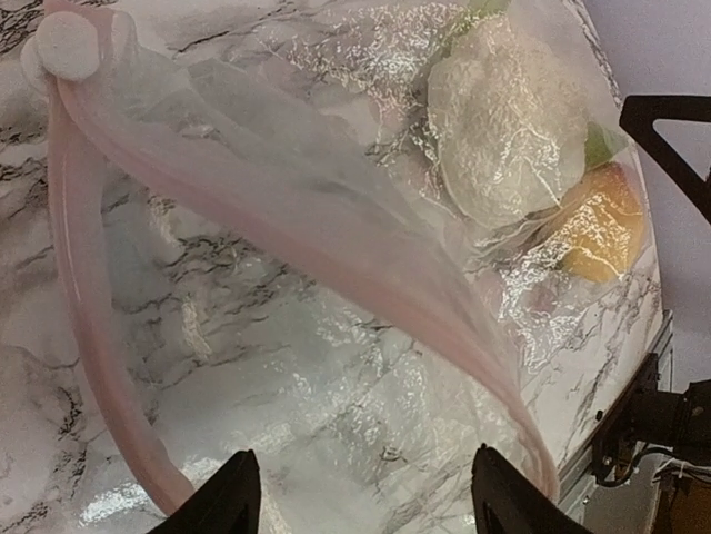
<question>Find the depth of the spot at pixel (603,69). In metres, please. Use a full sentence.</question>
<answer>In camera coordinates, the spot at pixel (603,69) has a depth of 0.368 metres.</answer>
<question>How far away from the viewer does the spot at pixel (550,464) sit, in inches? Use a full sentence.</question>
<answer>The distance from the camera to the spot at pixel (550,464) is 10.2 inches.</answer>
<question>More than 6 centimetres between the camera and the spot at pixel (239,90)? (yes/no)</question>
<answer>yes</answer>
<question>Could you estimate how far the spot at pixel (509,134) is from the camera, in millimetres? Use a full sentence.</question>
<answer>The estimated depth of the spot at pixel (509,134) from the camera is 153 millimetres.</answer>
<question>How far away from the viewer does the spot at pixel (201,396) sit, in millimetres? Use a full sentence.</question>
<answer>The spot at pixel (201,396) appears at a camera distance of 136 millimetres.</answer>
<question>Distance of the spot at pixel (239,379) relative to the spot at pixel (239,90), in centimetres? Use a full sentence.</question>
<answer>The segment joining the spot at pixel (239,90) and the spot at pixel (239,379) has a length of 12.4 centimetres.</answer>
